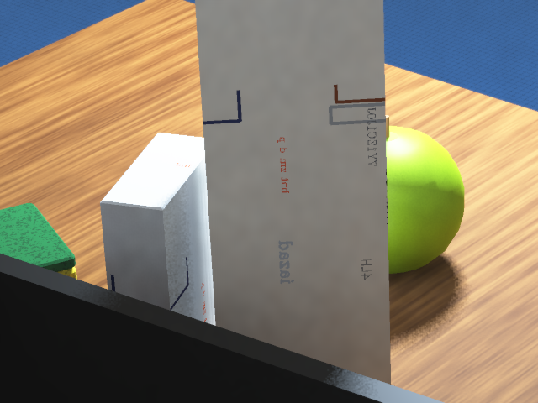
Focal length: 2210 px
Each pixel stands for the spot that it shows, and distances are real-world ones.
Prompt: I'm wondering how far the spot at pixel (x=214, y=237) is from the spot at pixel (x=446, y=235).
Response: 0.157 metres

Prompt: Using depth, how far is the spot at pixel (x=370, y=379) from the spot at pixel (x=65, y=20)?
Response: 2.254 metres

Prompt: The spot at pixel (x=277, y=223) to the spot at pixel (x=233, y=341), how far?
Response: 0.065 metres

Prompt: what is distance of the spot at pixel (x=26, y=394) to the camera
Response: 0.911 metres

